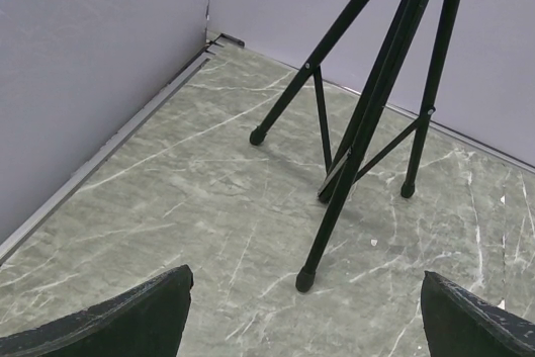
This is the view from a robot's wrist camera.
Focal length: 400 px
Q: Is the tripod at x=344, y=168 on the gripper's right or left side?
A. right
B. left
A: A
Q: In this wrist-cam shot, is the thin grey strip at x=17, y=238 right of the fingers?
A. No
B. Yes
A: A
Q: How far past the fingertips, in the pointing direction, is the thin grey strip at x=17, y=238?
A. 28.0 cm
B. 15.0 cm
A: B
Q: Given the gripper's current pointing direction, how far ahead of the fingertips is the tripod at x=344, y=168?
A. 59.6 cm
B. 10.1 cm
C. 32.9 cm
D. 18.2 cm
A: D
